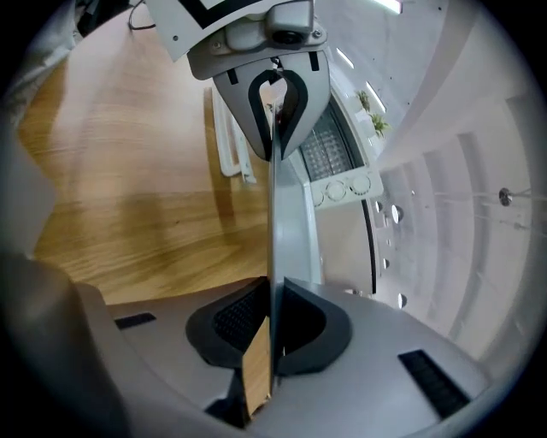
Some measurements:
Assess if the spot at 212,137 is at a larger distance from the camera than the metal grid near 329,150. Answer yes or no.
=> no
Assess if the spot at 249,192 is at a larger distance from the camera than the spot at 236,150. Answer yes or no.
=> yes
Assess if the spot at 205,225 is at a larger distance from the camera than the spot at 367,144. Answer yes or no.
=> no
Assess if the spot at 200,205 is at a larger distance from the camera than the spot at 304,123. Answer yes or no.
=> yes
